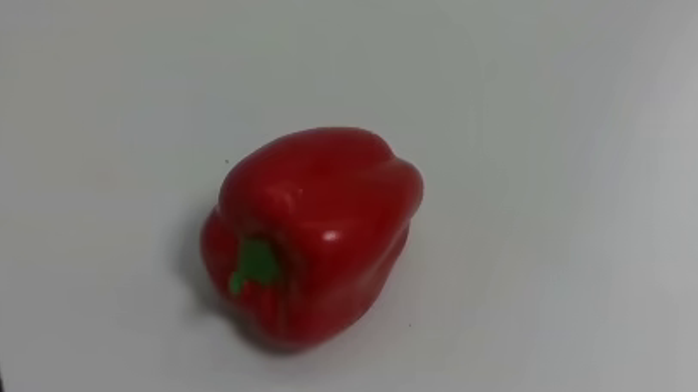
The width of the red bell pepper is 2.8 inches.
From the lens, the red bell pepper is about 14.4 inches away.
